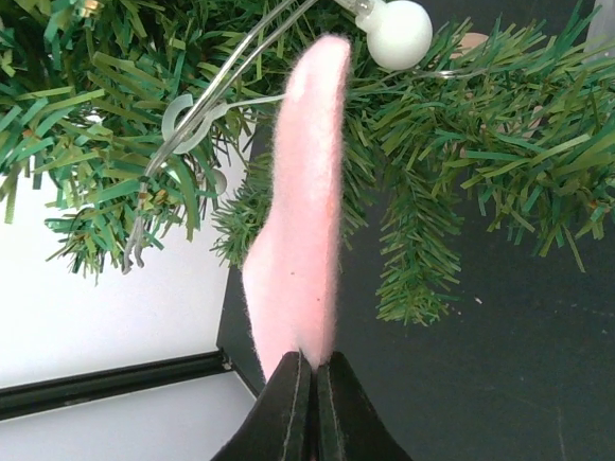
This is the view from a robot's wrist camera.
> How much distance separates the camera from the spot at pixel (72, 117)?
Around 0.101 meters
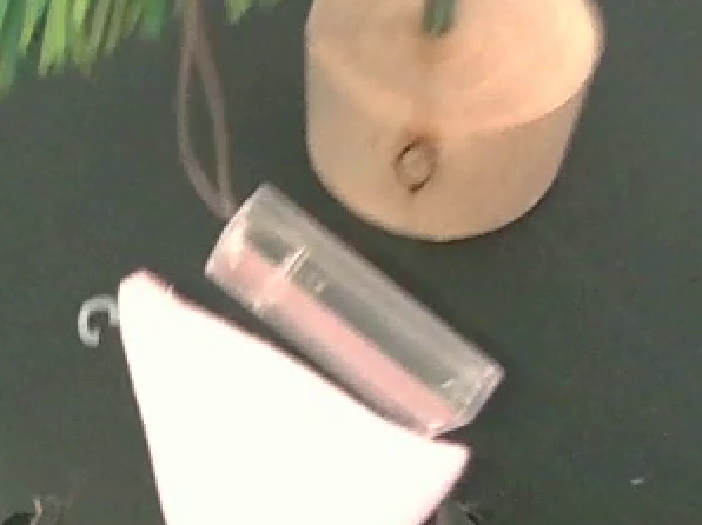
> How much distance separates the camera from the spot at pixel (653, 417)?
Around 0.263 meters
